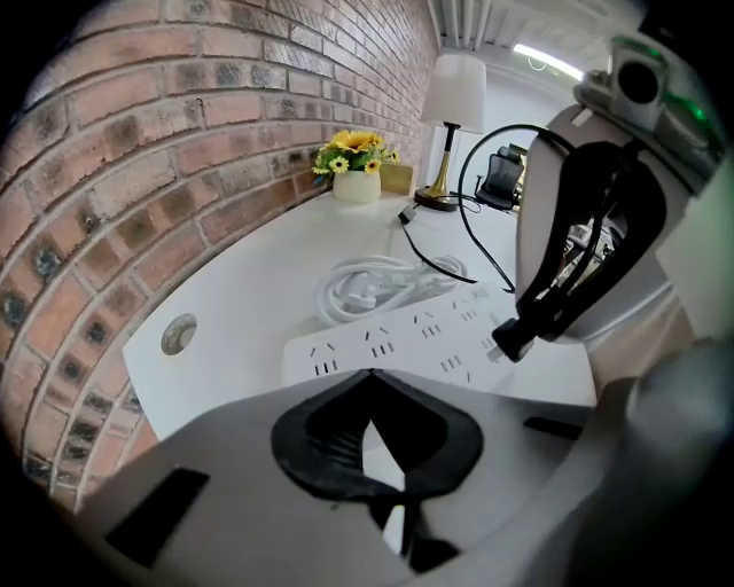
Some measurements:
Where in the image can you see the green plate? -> Not in this picture
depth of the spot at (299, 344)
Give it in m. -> 0.125
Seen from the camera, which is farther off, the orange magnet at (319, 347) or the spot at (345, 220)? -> No orange magnet in view
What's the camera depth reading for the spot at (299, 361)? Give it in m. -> 0.125
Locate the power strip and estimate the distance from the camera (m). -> (390, 343), 0.127 meters
